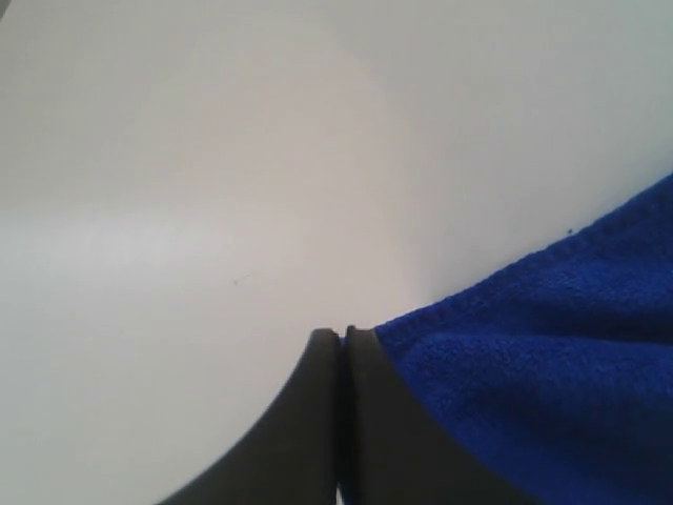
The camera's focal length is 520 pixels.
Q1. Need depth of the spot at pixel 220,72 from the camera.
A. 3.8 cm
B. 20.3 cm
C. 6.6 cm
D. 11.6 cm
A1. B

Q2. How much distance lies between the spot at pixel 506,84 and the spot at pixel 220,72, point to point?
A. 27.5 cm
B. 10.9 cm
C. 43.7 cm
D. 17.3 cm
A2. B

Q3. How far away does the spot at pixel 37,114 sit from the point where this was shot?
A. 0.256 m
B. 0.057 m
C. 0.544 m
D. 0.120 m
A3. A

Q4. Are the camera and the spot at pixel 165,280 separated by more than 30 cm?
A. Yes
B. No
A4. B

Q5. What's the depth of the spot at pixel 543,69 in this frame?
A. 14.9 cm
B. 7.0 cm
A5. A

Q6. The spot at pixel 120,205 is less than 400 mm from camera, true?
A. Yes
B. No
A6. A

